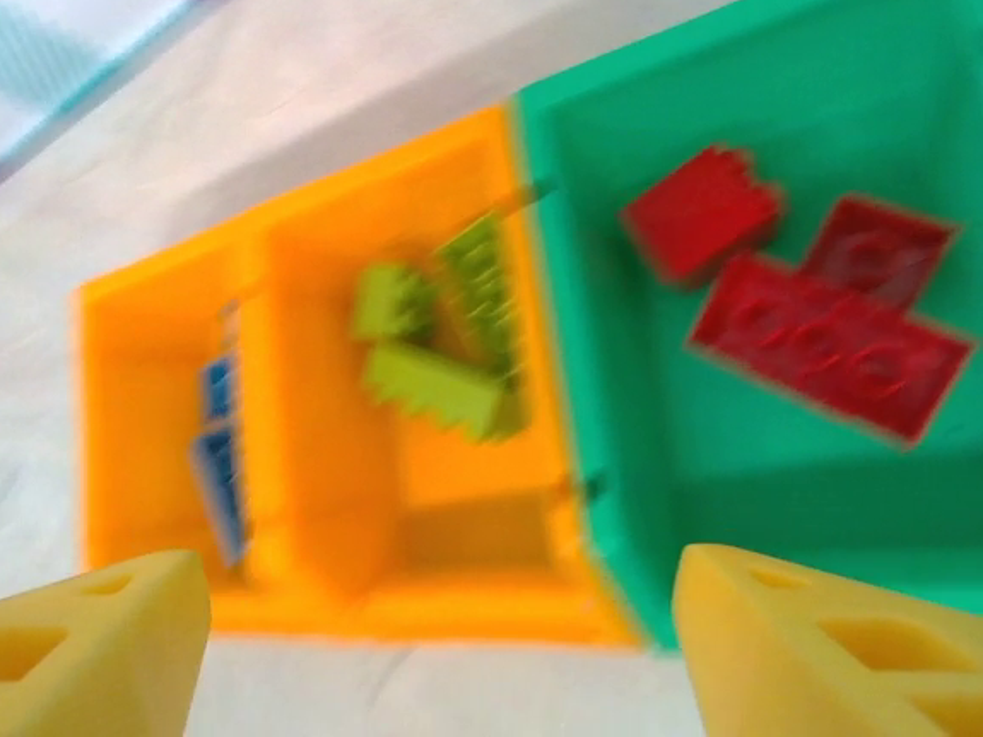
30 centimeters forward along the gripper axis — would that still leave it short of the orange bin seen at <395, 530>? No.
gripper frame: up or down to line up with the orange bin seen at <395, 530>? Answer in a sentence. The gripper should go down.
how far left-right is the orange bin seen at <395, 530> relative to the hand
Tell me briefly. Close to 1.6 centimeters left.
